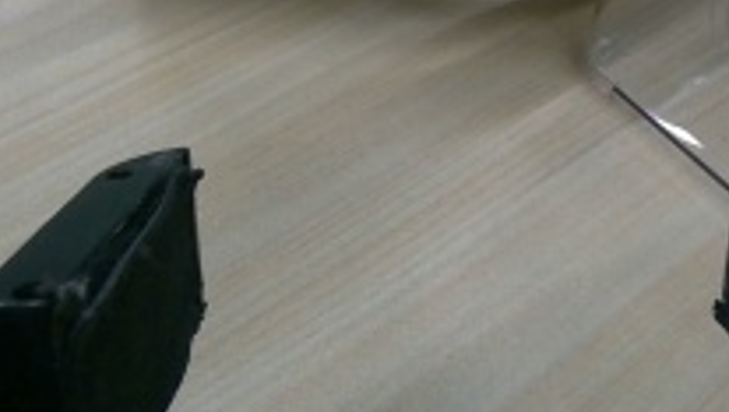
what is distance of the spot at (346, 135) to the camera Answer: 0.179 metres.
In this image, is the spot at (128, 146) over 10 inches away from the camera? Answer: No.
